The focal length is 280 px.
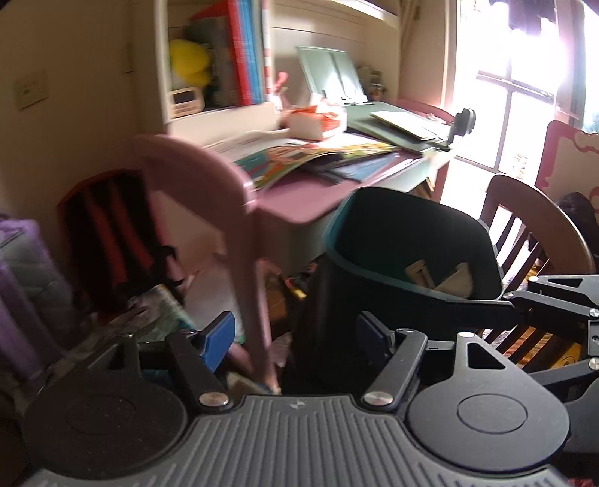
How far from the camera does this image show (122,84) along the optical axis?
20.58 inches

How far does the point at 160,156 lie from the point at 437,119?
1.144m

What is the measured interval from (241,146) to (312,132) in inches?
6.25

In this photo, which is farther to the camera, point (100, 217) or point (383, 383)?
point (100, 217)

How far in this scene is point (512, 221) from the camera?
1.576 ft

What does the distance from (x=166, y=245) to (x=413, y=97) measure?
1280 mm

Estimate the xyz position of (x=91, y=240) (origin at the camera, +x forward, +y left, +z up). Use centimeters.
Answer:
(56.9, 52.2, 2.4)

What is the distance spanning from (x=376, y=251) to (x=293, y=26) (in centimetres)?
88.0

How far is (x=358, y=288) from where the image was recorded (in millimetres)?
279

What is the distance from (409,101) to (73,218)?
1417 millimetres

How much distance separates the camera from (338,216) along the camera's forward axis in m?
0.355

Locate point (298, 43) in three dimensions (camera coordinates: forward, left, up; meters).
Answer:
(0.836, -0.005, 0.769)

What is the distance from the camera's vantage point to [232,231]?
411mm

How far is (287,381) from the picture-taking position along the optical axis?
0.486 m

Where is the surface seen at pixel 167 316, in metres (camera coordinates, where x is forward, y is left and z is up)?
(0.675, 0.348, -0.178)

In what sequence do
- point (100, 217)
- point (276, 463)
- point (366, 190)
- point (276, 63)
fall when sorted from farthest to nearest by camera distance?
point (276, 63) > point (100, 217) > point (366, 190) > point (276, 463)

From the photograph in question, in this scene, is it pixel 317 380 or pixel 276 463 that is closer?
pixel 276 463

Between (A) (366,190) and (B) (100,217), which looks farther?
(B) (100,217)

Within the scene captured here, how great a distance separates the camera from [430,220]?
1.401 feet

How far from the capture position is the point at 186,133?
1.777 feet

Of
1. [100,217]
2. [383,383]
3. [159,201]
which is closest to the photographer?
[383,383]

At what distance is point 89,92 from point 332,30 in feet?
3.162

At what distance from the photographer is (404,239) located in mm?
458
